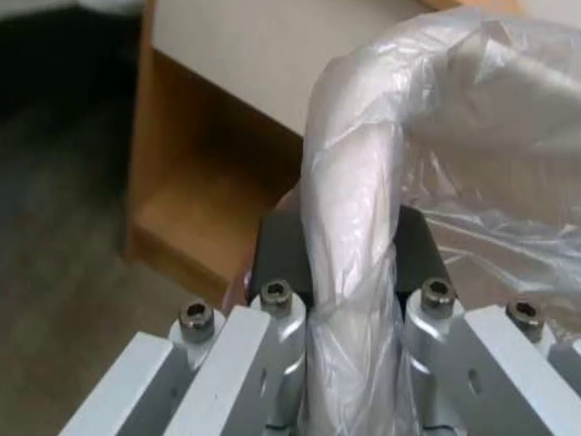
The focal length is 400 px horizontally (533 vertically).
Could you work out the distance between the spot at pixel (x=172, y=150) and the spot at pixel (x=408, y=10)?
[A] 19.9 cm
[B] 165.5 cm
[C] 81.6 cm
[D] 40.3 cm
D
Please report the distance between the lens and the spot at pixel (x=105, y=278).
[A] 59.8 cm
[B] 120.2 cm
A
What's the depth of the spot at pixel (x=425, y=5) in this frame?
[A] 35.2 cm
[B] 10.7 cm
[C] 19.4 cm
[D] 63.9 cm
A
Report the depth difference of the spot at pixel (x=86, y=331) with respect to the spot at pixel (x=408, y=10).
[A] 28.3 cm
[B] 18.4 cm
B
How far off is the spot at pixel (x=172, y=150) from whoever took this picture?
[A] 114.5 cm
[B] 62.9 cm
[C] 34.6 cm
B
